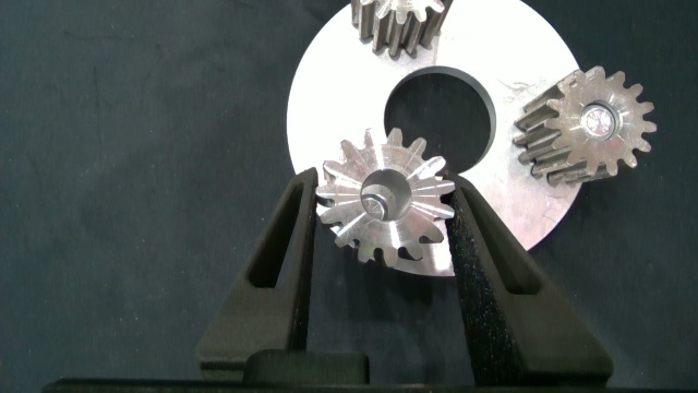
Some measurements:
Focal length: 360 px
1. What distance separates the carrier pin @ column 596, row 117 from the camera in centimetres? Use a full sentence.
By my estimate, the carrier pin @ column 596, row 117 is 12.9 cm from the camera.
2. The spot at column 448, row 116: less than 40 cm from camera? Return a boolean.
True
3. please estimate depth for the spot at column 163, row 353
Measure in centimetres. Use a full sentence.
The estimated depth of the spot at column 163, row 353 from the camera is 15.4 cm.
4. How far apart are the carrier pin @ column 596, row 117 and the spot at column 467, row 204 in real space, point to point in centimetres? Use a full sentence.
The Euclidean distance from the carrier pin @ column 596, row 117 to the spot at column 467, row 204 measures 7.0 cm.
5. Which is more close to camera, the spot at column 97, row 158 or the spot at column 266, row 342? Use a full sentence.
In this photo, of the spot at column 97, row 158 and the spot at column 266, row 342, the one closer to the camera is the spot at column 266, row 342.
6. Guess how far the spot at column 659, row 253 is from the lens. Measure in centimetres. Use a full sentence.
The spot at column 659, row 253 appears at a camera distance of 16.3 cm.
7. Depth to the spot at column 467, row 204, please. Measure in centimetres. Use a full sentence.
The photo places the spot at column 467, row 204 at a depth of 10.3 cm.
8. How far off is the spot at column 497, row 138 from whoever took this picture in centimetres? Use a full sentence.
The distance from the camera to the spot at column 497, row 138 is 15.7 cm.
